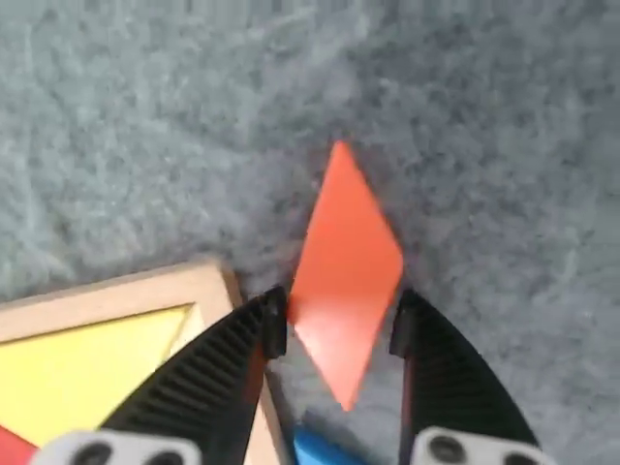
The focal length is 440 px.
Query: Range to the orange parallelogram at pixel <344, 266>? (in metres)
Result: Looks like 0.111 metres.
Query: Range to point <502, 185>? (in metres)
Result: Looks like 0.107 metres.
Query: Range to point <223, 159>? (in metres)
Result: Looks like 0.115 metres.
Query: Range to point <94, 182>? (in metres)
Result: Looks like 0.122 metres.
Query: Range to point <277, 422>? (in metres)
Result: Looks like 0.132 metres.
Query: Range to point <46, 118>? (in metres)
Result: Looks like 0.119 metres.
